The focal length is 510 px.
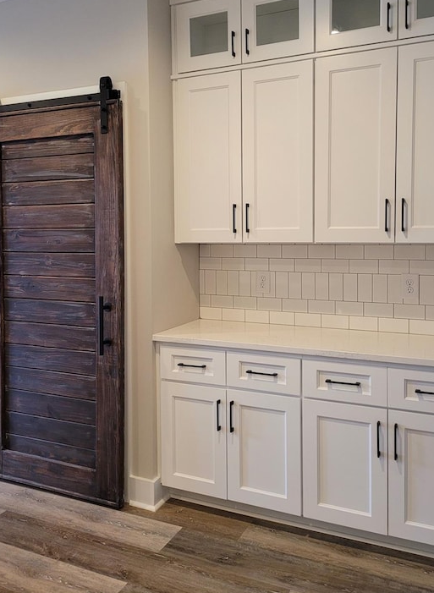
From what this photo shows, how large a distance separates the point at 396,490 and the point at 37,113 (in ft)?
8.85

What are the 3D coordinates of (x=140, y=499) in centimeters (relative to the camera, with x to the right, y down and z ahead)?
(-42, 112, 289)

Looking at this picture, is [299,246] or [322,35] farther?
[299,246]

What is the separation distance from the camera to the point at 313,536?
257 centimetres

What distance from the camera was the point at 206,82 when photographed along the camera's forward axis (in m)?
2.84

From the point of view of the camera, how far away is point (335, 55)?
2548mm

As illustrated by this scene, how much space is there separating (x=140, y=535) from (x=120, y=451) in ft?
1.47

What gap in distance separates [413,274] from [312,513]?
1341 millimetres

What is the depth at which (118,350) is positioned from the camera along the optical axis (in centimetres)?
283

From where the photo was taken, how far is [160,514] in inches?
111

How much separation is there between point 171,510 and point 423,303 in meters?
1.77

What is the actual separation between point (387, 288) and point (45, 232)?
6.47 feet

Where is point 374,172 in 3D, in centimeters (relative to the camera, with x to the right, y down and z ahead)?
(78, -61, 253)

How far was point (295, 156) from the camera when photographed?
2686mm

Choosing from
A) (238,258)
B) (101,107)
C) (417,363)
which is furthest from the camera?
(238,258)

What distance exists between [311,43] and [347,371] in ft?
5.44

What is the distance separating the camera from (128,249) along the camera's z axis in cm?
281

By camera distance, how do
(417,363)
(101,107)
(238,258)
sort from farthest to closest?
(238,258) → (101,107) → (417,363)

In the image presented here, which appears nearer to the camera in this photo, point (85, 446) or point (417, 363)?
point (417, 363)

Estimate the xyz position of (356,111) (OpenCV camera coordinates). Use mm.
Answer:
(698, -927, 2535)

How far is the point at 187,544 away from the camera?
2.53 metres

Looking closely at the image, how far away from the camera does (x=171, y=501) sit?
2957 mm

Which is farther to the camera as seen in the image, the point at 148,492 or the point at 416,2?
the point at 148,492
